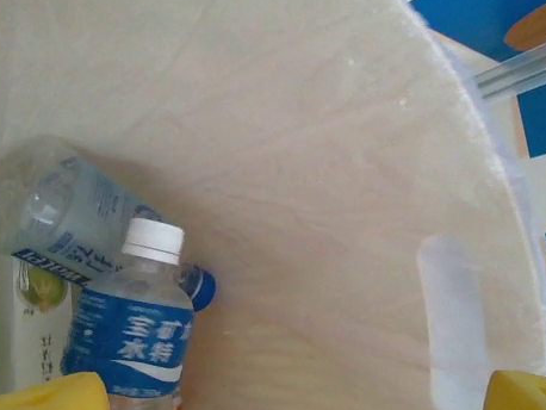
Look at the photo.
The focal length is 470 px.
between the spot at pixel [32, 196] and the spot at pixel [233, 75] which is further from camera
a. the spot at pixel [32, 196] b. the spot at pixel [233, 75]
a
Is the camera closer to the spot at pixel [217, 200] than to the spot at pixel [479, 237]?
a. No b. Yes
a
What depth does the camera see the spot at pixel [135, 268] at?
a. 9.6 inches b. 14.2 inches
a
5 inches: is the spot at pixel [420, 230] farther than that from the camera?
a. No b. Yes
b
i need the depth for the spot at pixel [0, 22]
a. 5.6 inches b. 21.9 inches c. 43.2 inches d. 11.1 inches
a
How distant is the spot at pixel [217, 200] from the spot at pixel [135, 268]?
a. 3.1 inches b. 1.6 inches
a
